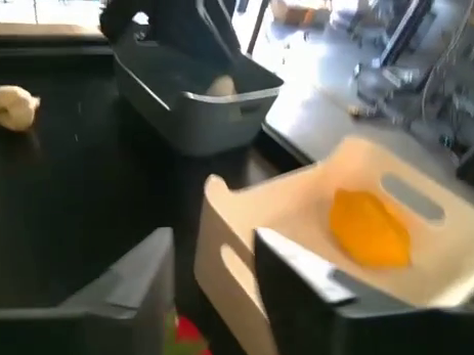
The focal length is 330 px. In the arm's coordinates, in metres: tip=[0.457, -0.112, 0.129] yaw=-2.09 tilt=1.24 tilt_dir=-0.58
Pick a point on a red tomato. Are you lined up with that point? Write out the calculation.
Red tomato: at (188, 351)
Where the gripper would land if it went straight down: (183, 343)
Offset right in the image ≈ 0.003 m
Offset up in the image ≈ -0.003 m
Image right, in the arm's axes = (cos(yaw), sin(yaw)) = (cos(-2.09), sin(-2.09)) = (-0.496, -0.868)
Image up, in the arm's axes = (-sin(yaw), cos(yaw)) = (0.868, -0.496)
Move = offset right × image right + offset up × image up = 0.003 × (-0.496, -0.868) + (-0.003) × (0.868, -0.496) = (-0.004, -0.001) m
Target = tip + move = (0.457, -0.112) + (-0.004, -0.001) = (0.453, -0.113) m
Length of the move = √((-0.004)² + (-0.001)²) = 0.004 m
Lined up (within 0.02 m)? 0.004 < 0.02, so yes
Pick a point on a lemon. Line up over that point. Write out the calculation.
Lemon: at (371, 230)
Where the gripper would land if it went straight down: (183, 343)
Offset right in the image ≈ 0.153 m
Offset up in the image ≈ 0.108 m
Image right, in the arm's axes = (cos(yaw), sin(yaw)) = (cos(-2.09), sin(-2.09)) = (-0.496, -0.868)
Image up, in the arm's axes = (-sin(yaw), cos(yaw)) = (0.868, -0.496)
Move = offset right × image right + offset up × image up = 0.153 × (-0.496, -0.868) + 0.108 × (0.868, -0.496) = (0.018, -0.186) m
Target = tip + move = (0.457, -0.112) + (0.018, -0.186) = (0.475, -0.298) m
Length of the move = √(0.018² + (-0.186)²) = 0.187 m
Lined up before moving (within 0.02 m)? 0.187 ≥ 0.02, so no
